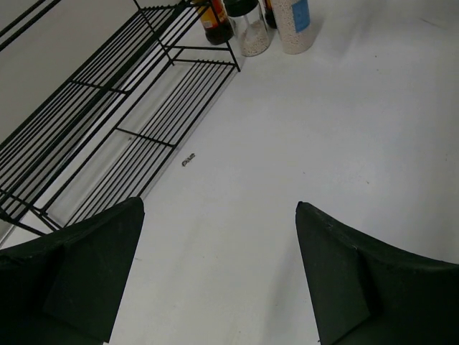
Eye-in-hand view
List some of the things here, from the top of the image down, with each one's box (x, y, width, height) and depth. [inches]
- clear glass spice jar: [224, 0, 46, 57], 20.9 in
- clear container with blue label: [271, 0, 44, 54], 18.6 in
- brown bottle: [193, 0, 40, 45], 24.5 in
- brown bottle: [263, 0, 14, 29], 22.8 in

